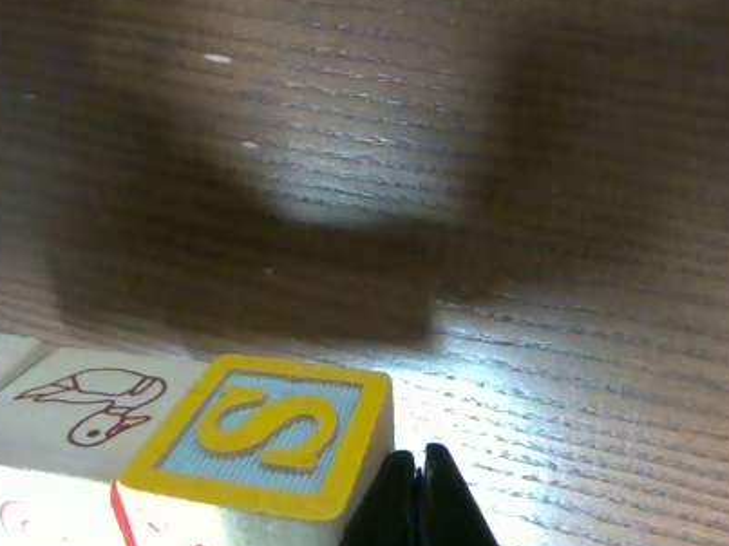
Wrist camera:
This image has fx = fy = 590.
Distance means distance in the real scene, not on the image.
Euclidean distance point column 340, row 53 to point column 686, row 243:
2.9 inches
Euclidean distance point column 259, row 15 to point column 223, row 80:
0.6 inches
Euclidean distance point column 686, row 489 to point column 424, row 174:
3.3 inches
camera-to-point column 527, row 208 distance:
4.3 inches
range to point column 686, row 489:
4.6 inches
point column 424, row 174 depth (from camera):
4.5 inches
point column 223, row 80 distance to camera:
4.6 inches
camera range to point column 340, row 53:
4.4 inches
